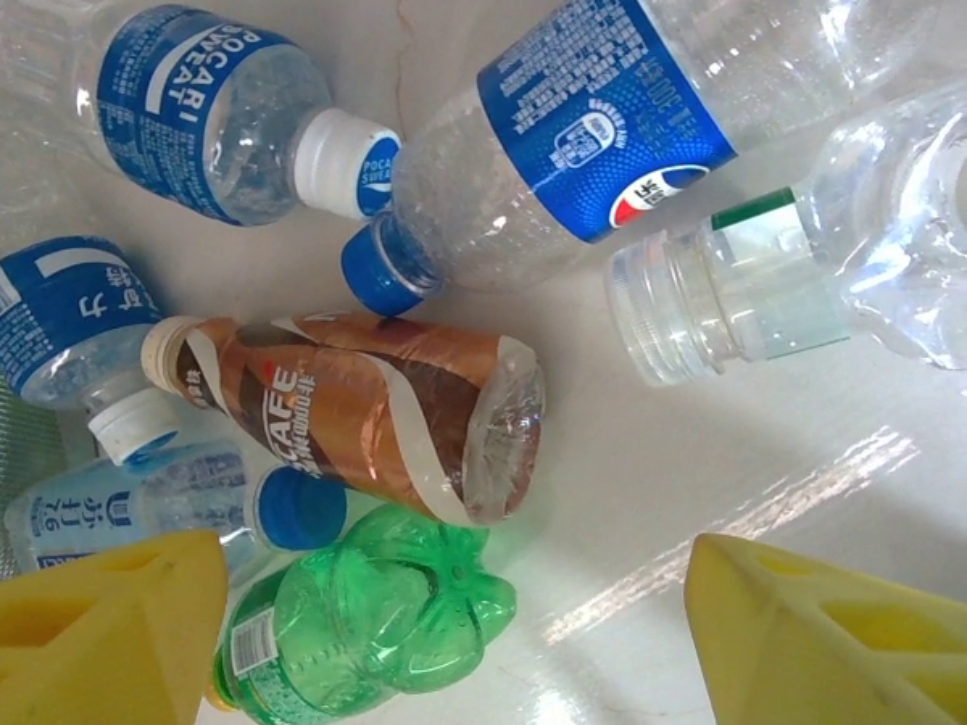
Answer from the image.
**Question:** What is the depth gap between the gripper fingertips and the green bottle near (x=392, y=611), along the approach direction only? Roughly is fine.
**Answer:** 0.07 meters

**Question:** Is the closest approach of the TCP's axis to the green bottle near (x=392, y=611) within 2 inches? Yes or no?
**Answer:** no

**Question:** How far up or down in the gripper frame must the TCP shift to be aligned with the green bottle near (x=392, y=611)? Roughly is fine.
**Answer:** down: 0.09 meters

